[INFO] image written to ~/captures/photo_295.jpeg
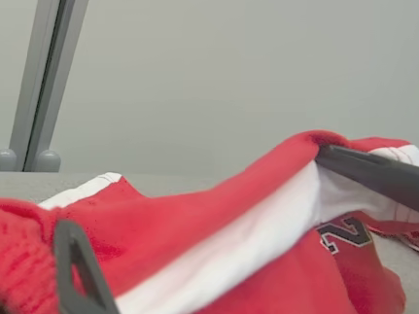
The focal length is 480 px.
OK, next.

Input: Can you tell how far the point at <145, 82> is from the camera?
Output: Close to 724 mm.
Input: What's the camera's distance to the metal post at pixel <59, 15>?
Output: It's 615 mm away.
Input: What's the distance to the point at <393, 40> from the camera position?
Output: That's 979 mm.
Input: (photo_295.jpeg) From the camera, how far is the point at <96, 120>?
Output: The depth is 708 mm.
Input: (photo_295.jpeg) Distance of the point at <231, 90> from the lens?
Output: Estimated at 830 mm.
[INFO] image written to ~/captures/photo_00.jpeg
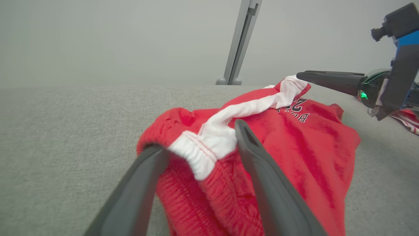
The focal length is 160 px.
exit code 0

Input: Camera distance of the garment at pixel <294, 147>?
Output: That's 187 mm.
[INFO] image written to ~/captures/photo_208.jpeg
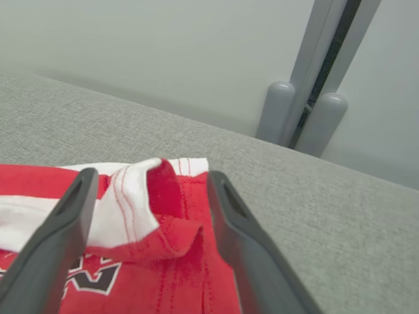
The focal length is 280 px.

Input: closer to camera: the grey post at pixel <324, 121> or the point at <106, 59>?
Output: The grey post at pixel <324, 121>, it seems.
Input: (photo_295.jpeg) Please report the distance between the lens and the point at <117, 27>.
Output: Close to 654 mm.
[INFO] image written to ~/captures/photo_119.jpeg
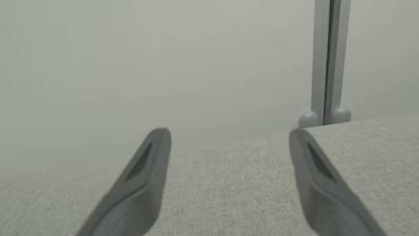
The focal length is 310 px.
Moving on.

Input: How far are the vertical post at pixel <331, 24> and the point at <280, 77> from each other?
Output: ~139 mm
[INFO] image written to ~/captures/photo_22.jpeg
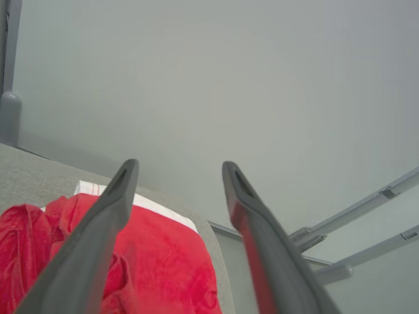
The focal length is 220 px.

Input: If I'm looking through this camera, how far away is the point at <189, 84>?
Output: The camera is 441 mm from the point at <189, 84>.
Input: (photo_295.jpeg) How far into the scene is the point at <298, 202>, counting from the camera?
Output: The depth is 239 mm.
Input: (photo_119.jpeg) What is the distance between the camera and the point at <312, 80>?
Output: Around 595 mm.
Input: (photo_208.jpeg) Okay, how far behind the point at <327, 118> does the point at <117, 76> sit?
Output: Depth difference is 104 mm.
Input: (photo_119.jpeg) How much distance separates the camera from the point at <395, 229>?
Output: 177 mm.
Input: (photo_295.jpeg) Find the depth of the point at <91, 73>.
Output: It's 665 mm away.
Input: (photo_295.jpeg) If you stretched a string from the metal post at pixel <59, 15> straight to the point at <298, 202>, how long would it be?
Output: It comes to 487 mm.
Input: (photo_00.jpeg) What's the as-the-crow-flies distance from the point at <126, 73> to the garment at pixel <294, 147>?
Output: About 548 mm.
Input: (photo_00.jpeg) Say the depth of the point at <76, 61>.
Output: It's about 479 mm away.
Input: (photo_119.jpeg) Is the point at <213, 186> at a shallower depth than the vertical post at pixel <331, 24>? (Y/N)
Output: Y.
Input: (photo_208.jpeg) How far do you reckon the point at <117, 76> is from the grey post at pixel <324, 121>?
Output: It comes to 381 mm.
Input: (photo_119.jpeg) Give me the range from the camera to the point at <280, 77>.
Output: 586 mm or so.
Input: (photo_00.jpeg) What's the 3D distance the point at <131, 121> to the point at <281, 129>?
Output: Close to 188 mm.
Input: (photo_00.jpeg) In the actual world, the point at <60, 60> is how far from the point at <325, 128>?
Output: They're about 682 mm apart.
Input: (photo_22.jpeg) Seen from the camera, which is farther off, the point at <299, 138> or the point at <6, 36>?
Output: The point at <299, 138> is further.
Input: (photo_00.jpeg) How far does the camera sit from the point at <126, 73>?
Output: That's 538 mm.
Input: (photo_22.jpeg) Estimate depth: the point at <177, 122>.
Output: 497 mm from the camera.
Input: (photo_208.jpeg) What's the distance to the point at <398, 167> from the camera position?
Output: About 456 mm from the camera.
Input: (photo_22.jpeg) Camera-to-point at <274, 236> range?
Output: Maybe 71 mm.
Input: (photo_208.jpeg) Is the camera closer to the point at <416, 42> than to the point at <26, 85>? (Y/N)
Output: N.
